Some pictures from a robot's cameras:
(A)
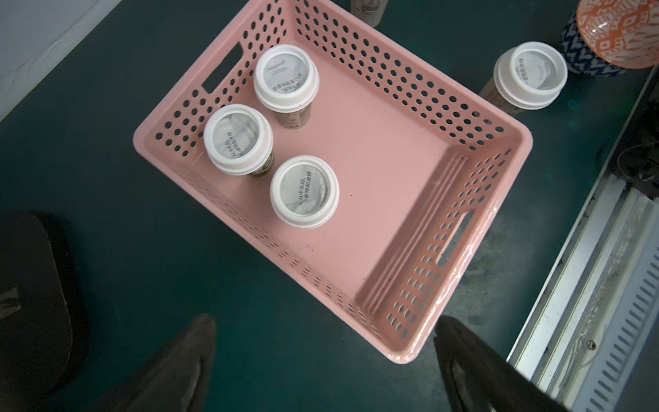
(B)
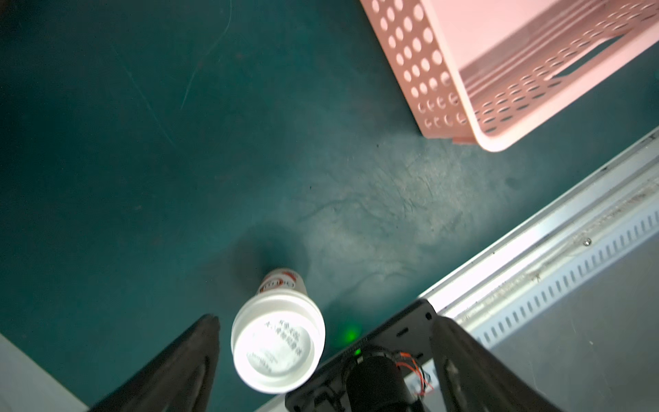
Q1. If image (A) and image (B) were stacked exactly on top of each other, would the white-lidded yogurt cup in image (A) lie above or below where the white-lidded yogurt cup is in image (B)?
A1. Above.

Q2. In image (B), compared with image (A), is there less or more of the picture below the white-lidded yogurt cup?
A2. Less.

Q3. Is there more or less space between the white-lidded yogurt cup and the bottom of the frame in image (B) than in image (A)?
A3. Less.

